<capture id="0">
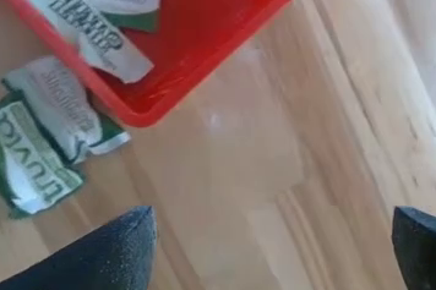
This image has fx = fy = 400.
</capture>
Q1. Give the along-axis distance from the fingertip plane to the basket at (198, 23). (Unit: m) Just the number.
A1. 0.113

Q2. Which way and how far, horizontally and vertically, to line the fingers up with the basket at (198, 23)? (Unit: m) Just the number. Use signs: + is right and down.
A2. [-0.033, -0.046]

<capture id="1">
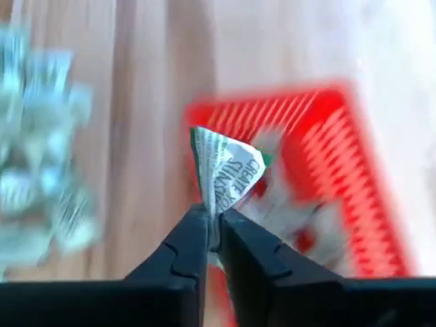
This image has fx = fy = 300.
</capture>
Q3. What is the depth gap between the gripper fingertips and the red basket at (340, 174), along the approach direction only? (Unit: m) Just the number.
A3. 0.093

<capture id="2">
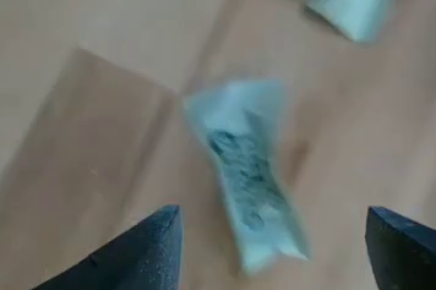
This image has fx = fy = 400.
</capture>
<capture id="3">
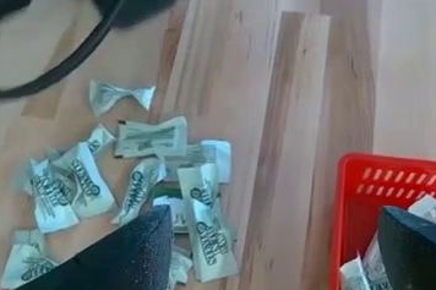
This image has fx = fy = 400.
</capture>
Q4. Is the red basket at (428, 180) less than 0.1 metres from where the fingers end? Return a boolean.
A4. False

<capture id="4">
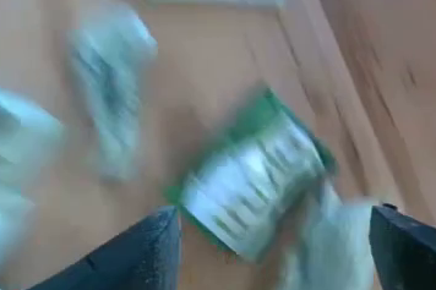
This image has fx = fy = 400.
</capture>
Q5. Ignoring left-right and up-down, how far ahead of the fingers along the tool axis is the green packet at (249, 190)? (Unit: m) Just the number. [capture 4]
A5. 0.018

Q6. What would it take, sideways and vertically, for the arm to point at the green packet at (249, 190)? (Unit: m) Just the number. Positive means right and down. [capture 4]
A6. [-0.008, +0.000]

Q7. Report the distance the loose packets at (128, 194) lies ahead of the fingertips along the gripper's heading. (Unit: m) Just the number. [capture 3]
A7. 0.179

